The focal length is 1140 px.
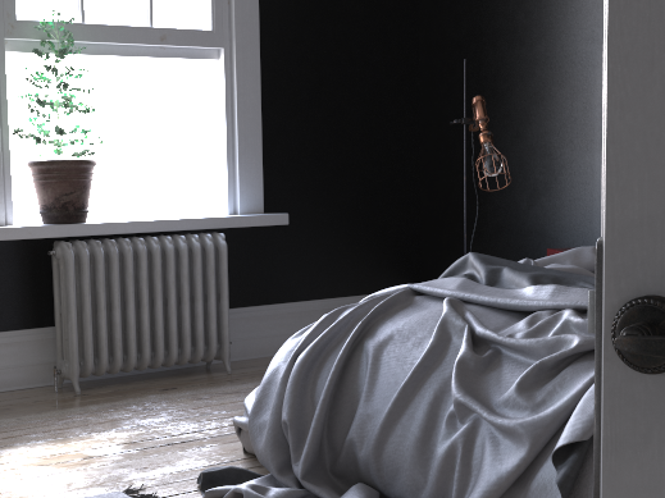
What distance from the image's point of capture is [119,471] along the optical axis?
441 cm

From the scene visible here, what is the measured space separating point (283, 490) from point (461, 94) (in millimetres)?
4265

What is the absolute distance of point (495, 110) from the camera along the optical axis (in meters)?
7.32

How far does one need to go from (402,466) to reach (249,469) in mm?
917

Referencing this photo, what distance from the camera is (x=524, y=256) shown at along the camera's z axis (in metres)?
7.18

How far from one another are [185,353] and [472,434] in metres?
3.18

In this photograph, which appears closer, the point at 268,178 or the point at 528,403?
the point at 528,403

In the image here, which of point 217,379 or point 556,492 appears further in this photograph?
point 217,379

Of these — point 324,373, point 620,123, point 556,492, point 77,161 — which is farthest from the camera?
point 77,161

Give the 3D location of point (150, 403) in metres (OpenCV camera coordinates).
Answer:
(-0.93, 0.79, 5.73)

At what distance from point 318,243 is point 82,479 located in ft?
11.0

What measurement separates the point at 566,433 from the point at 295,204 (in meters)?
4.30

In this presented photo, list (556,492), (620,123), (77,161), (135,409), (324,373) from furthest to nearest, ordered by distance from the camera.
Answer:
(77,161)
(135,409)
(324,373)
(556,492)
(620,123)

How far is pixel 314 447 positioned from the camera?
12.8 feet

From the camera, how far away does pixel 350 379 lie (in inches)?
159

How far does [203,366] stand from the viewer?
682 cm

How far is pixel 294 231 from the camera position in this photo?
23.9ft

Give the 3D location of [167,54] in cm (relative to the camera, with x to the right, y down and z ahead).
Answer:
(-96, -113, 662)

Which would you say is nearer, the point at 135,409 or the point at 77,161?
the point at 135,409

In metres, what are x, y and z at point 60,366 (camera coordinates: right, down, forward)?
(-1.47, 0.64, 6.06)

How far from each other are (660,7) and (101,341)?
524 centimetres

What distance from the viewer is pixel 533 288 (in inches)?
161

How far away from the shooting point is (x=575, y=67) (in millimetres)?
6792
